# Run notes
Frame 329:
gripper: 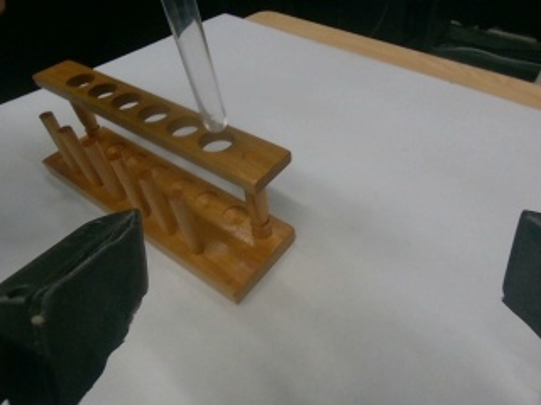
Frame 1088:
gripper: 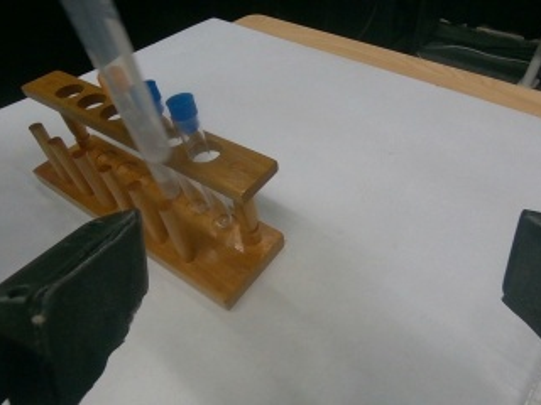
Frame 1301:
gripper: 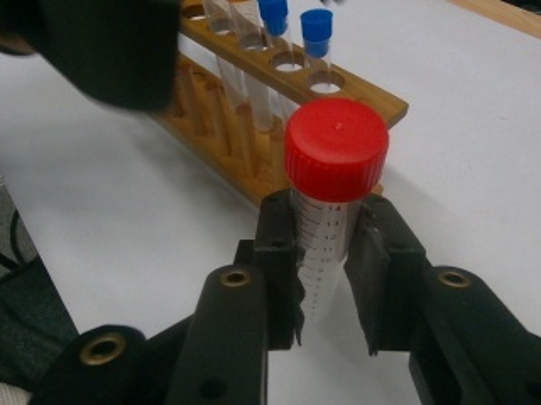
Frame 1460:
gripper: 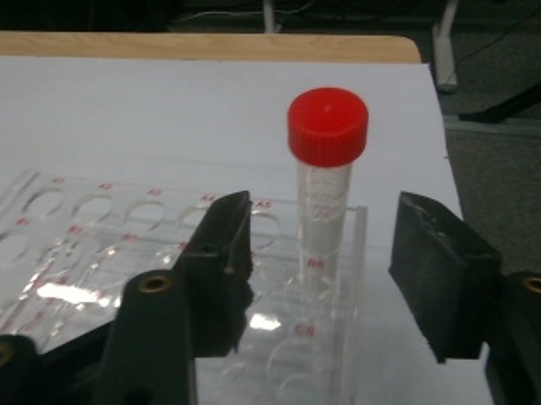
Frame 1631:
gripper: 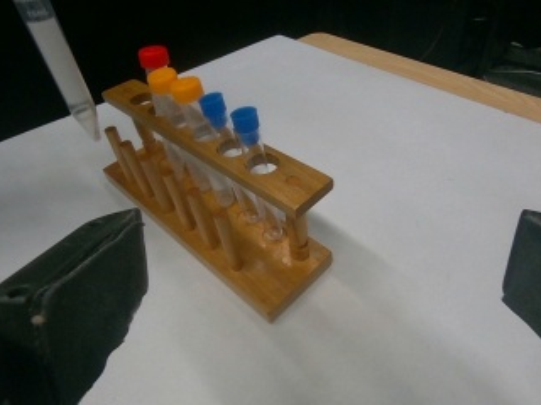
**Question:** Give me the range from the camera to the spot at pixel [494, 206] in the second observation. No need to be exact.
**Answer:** It's about 30 cm away.

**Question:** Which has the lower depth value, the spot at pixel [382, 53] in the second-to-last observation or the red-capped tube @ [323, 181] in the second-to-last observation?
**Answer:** It's the red-capped tube @ [323, 181] in the second-to-last observation.

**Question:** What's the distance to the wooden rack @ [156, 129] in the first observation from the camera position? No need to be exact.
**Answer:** 24 cm, roughly.

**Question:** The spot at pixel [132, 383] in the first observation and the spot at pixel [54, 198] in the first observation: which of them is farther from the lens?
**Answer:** That's the spot at pixel [54, 198] in the first observation.

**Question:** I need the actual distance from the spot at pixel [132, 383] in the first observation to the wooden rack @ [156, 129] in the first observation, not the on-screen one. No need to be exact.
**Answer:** roughly 16 cm

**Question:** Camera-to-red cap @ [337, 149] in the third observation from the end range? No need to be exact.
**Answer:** It's 6 cm away.

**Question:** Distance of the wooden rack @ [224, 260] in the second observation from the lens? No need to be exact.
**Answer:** The depth is 26 cm.

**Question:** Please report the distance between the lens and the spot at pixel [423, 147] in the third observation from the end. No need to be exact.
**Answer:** Approximately 29 cm.

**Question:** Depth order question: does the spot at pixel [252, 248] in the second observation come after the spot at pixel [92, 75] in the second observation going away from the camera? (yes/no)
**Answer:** No.

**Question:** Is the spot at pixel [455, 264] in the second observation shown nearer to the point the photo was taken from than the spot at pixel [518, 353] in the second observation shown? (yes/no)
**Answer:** No.

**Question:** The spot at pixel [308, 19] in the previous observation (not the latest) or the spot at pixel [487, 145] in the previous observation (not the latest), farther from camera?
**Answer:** It would be the spot at pixel [308, 19] in the previous observation (not the latest).

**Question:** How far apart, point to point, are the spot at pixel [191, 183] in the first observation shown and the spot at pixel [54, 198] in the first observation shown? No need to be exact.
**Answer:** About 13 cm, straight-line.

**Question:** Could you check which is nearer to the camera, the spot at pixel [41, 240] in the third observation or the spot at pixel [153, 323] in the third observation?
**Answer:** Closer: the spot at pixel [153, 323] in the third observation

